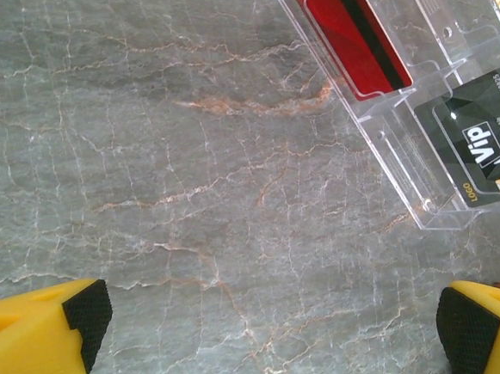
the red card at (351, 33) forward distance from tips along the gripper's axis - 14.4 centimetres
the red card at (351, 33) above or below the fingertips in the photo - above
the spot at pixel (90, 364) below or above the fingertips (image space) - below
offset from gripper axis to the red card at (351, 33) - 4.4 centimetres right; 5.9 centimetres up
